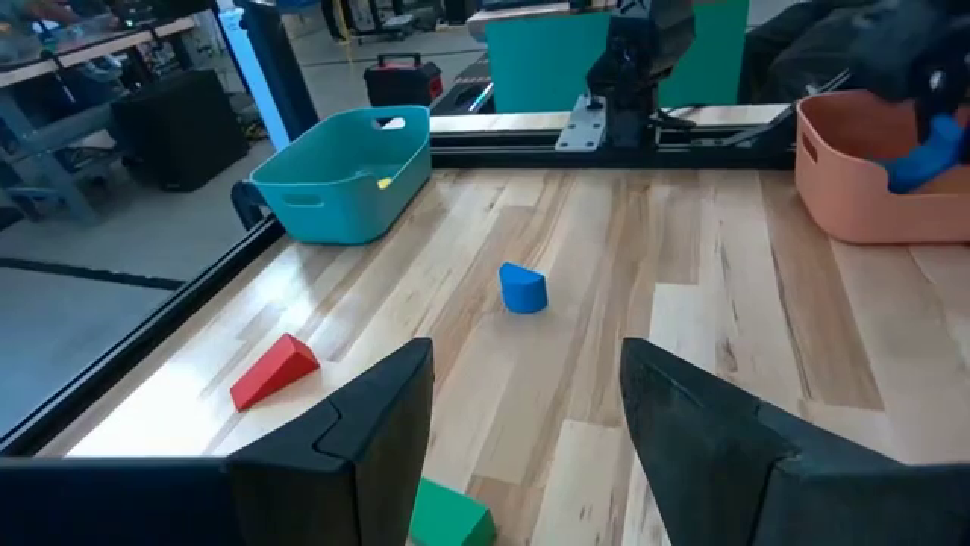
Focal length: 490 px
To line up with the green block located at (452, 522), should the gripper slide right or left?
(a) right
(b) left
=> b
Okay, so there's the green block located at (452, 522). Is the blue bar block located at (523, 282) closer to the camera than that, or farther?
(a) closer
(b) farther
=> b
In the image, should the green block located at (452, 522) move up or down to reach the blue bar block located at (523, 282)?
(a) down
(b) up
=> b
